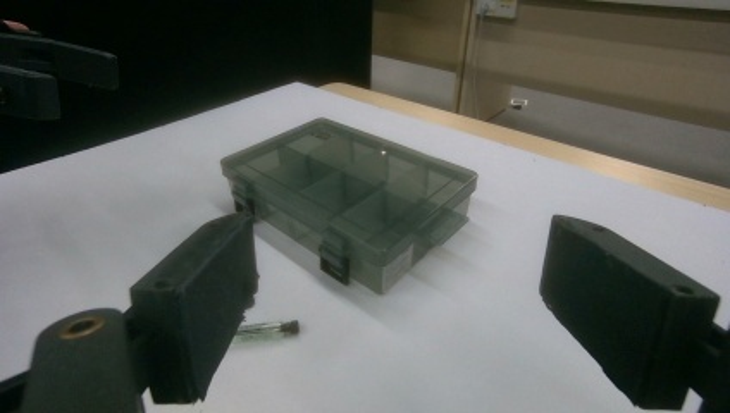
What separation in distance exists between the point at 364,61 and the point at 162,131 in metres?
1.091

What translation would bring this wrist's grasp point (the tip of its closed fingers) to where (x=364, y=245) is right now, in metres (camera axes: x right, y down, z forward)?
(-0.009, 0.019, 0.139)

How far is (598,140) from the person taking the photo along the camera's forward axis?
1.954 m

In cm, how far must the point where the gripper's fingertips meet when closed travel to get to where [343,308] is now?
16.6

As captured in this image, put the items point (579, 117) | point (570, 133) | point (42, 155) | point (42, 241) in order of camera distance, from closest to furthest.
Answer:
1. point (42, 241)
2. point (42, 155)
3. point (570, 133)
4. point (579, 117)

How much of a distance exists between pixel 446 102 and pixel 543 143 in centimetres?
199.7

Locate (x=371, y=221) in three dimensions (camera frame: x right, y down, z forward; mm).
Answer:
(5, 11, 277)

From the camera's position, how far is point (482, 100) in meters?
1.987

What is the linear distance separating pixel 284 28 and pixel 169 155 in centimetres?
82.0

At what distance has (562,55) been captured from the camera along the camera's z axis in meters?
1.503

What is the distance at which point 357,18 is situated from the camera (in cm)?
134.3

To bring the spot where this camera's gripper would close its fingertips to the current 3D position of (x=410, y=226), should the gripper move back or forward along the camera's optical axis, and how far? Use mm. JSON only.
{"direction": "forward", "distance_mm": 158}

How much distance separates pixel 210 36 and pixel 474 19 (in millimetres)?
1169

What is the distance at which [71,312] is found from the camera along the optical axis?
0.266 m

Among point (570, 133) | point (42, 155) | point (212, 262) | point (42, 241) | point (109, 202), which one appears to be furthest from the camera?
point (570, 133)

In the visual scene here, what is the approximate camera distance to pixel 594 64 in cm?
143.9

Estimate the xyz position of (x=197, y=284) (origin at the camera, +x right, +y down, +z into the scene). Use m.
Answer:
(-0.031, 0.014, 0.069)

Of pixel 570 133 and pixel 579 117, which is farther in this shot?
pixel 579 117

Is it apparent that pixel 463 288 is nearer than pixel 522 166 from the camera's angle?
Yes

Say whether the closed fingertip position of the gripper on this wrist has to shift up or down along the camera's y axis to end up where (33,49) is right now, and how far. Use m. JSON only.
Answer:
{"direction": "up", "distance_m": 0.112}

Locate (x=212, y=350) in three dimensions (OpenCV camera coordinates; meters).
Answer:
(-0.030, 0.029, 0.074)

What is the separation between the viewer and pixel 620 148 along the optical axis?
187.9 cm

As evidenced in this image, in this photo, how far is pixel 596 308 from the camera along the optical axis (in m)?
0.081

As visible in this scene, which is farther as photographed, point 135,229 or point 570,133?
point 570,133

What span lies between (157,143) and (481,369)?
0.458 meters

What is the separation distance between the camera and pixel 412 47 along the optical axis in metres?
1.901

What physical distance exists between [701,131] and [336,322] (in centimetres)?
259.2
